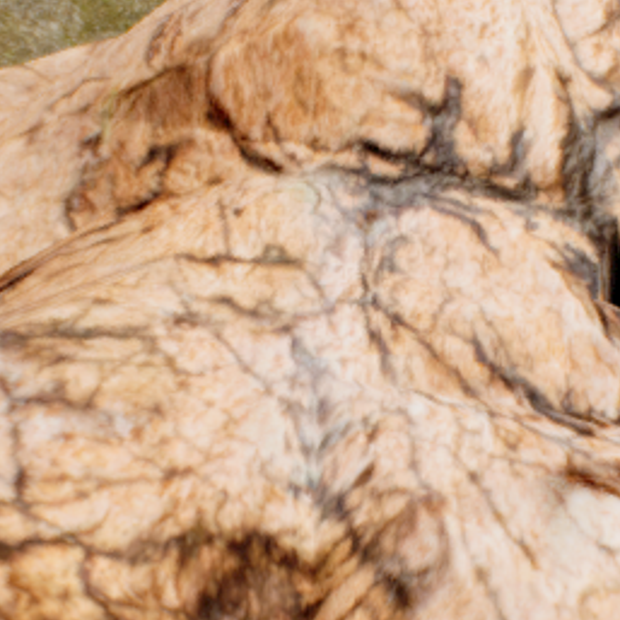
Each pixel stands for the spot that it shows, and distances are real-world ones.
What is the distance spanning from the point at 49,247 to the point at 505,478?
161 inches

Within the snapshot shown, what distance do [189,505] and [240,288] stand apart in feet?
5.88

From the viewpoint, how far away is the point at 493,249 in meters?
5.90

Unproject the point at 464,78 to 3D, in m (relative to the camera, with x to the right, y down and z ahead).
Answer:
(1.26, -1.90, 5.98)

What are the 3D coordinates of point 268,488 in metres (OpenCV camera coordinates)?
(-0.20, 0.89, 4.26)

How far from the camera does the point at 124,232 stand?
20.0ft

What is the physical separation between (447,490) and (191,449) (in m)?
1.40

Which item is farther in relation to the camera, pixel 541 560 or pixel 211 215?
pixel 211 215

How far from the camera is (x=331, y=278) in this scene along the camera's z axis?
5.58 meters

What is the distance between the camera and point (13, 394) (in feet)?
13.2

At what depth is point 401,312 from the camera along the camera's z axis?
540 cm

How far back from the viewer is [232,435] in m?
4.30

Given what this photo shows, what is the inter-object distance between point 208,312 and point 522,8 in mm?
3777

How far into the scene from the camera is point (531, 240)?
5992 mm

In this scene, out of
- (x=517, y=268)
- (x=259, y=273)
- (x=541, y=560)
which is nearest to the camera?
(x=541, y=560)

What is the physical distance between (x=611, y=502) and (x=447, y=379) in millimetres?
1208

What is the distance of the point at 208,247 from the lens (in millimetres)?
5649

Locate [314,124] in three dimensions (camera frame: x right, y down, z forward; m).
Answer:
(0.05, -1.54, 6.12)

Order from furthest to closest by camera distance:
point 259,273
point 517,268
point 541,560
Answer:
point 517,268 → point 259,273 → point 541,560

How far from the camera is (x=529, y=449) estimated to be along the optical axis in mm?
4707

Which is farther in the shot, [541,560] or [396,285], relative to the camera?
[396,285]

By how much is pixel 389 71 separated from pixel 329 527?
3453 mm

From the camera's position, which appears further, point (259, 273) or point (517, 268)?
point (517, 268)
